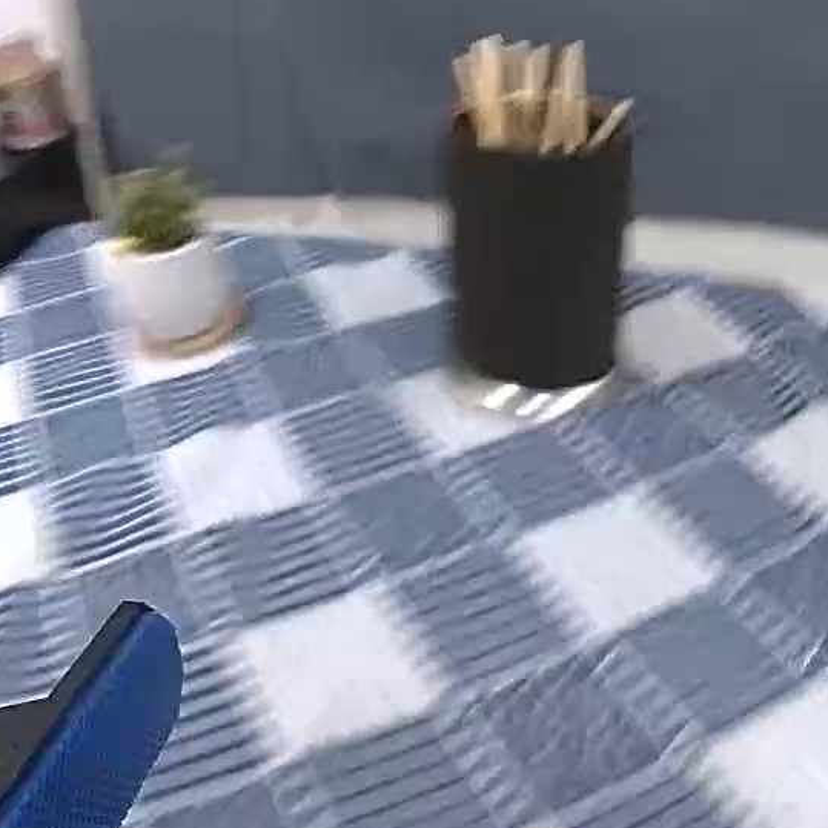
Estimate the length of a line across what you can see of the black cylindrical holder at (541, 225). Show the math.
Actual span ≈ 9.3 cm
Edge pixels: (452, 251), (622, 251)
Apparent span = 622 - 452 = 170 px
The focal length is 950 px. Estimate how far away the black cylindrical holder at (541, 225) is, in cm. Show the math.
Depth = focal length × actual span / apparent span = 950 × 9.3 / 170 = 52.0 cm
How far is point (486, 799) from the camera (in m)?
0.338
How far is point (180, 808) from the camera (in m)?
0.323
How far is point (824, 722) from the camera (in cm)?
36.5
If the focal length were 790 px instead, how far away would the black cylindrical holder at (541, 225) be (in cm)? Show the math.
Depth = focal length × actual span / apparent span = 790 × 9.3 / 170 = 43.2 cm
